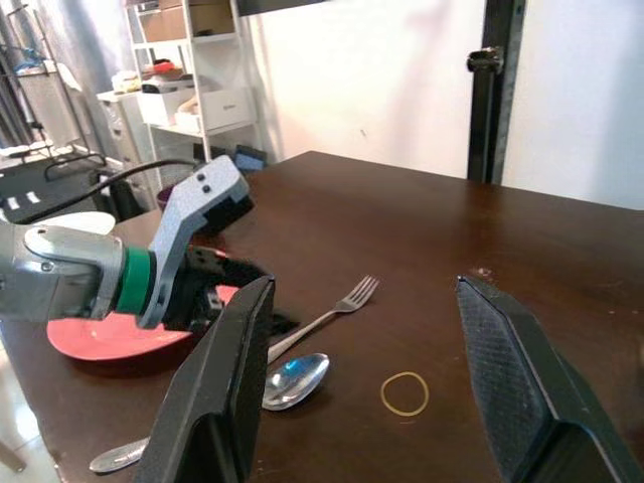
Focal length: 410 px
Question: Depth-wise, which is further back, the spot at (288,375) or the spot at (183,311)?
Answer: The spot at (288,375)

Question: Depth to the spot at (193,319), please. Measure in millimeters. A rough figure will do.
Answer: Roughly 278 millimetres

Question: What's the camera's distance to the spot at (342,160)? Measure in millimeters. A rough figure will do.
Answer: Roughly 918 millimetres

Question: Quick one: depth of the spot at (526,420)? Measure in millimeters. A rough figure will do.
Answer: Roughly 70 millimetres

